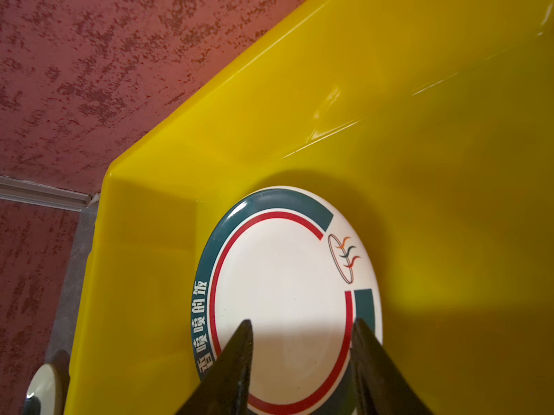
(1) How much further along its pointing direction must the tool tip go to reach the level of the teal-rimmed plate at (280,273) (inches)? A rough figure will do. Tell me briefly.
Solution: That'd be 3 inches.
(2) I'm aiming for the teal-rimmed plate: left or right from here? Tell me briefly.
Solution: For the teal-rimmed plate, it's left.
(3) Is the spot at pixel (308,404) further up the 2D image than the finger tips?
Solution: No.
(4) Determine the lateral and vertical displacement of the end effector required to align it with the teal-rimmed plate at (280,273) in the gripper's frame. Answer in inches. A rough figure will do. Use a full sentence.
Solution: Move the gripper 1 inch to the left and 2 inches down.
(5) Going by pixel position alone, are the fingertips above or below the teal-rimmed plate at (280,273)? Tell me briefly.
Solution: The fingertips appear below the teal-rimmed plate at (280,273) in the image.
